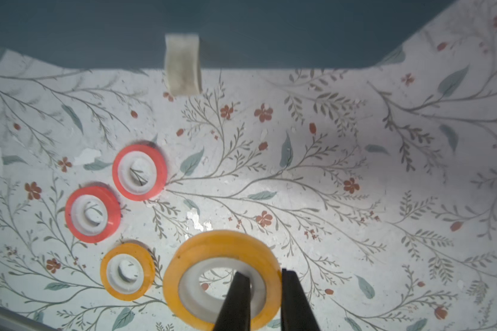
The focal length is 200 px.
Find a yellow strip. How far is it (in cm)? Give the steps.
Pixel: (128, 248)
Edge pixels: (115, 247), (140, 296)
Apparent size = sqrt((140 - 115)**2 + (296 - 247)**2) = 55 px
True size ~ 5.4 cm
Distance from the camera = focal length * true size / apparent size = 200 * 5.4 / 55 = 19.6 cm
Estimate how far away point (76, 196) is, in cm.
20.5
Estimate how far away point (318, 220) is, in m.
0.20
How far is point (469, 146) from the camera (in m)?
0.18
